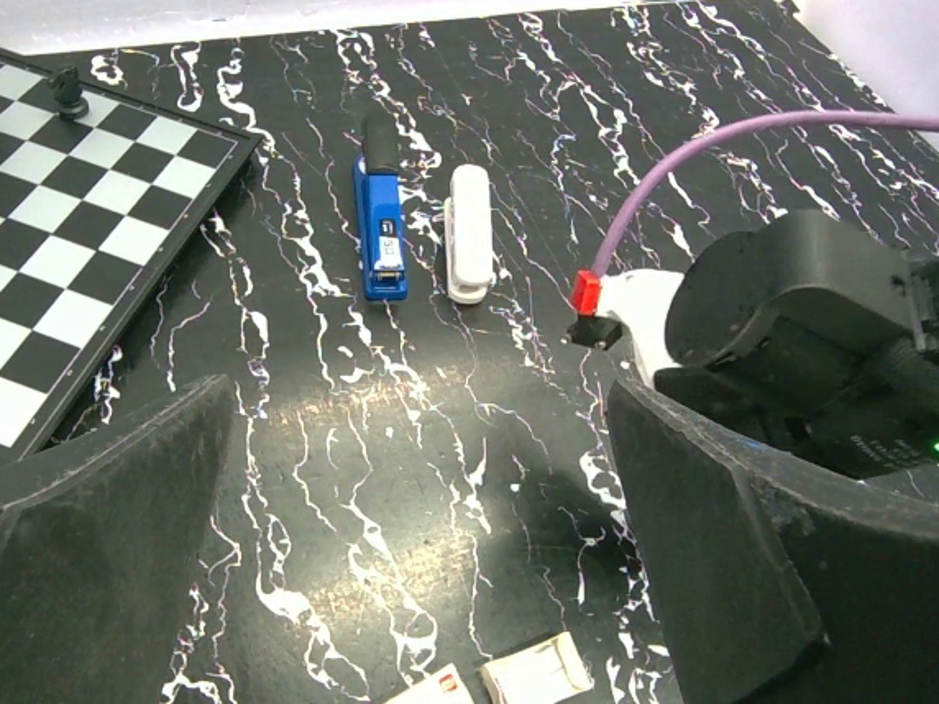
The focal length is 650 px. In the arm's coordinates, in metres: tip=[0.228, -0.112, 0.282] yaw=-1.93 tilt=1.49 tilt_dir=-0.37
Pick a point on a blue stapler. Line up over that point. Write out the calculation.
Blue stapler: pixel (376, 169)
Going straight down, the gripper lands at: (346, 612)
Offset right in the image ~ -0.005 m, ignoring height (the point only appears right of the landing spot because of the viewpoint)
Offset up in the image ~ 0.301 m
Image right, in the arm's axes = (cos(yaw), sin(yaw)) = (cos(-1.93), sin(-1.93)) = (-0.352, -0.936)
Image up, in the arm's axes = (-sin(yaw), cos(yaw)) = (0.936, -0.352)
Move = offset right * image right + offset up * image up = -0.005 * (-0.352, -0.936) + 0.301 * (0.936, -0.352) = (0.283, -0.101) m
New position = tip + move = (0.228, -0.112) + (0.283, -0.101) = (0.511, -0.213) m
Length of the move = sqrt(0.283**2 + (-0.101)**2) = 0.300 m
Lined up already (within 0.02 m)? 0.300 >= 0.02, so no
